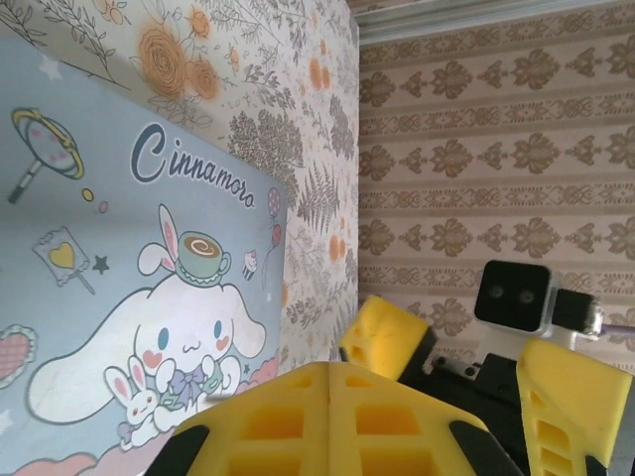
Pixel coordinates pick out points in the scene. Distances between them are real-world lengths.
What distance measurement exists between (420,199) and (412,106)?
6.83 inches

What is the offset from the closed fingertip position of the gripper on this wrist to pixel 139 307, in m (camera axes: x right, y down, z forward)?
(-0.065, -0.010, 0.040)

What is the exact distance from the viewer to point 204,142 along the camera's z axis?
167mm

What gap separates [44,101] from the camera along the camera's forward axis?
102 mm

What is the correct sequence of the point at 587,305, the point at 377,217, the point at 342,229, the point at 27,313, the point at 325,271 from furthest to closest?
1. the point at 377,217
2. the point at 342,229
3. the point at 325,271
4. the point at 587,305
5. the point at 27,313

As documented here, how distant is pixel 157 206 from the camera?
14.1cm

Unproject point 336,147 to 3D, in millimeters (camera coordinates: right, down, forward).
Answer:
(24, -136, 576)

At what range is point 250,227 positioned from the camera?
0.203 m

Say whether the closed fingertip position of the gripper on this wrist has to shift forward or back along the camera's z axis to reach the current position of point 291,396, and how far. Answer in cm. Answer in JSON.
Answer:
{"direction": "back", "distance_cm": 2.0}

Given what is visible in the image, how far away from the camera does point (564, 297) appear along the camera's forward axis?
22.1 centimetres

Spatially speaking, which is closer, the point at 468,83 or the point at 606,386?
the point at 606,386

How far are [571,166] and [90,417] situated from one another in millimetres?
713

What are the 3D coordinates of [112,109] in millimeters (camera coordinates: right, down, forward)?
(-66, -41, 122)

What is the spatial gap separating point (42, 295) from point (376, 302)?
141mm

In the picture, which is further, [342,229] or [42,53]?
[342,229]

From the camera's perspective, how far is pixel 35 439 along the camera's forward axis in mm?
101

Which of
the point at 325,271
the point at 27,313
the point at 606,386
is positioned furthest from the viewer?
the point at 325,271

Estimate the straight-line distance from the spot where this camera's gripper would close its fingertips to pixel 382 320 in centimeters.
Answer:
11.2

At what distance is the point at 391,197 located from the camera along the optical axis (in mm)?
721

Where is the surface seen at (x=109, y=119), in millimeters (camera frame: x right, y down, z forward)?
(-67, -38, 121)

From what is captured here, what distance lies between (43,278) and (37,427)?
40 mm

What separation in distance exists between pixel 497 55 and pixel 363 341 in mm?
656

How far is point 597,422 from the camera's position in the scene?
0.126m

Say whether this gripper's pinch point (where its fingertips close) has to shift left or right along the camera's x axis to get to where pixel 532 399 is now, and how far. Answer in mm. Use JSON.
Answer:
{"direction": "right", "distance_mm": 73}

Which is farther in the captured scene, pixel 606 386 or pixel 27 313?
pixel 606 386

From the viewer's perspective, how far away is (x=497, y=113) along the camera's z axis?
25.95 inches

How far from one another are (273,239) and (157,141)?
3.94 inches
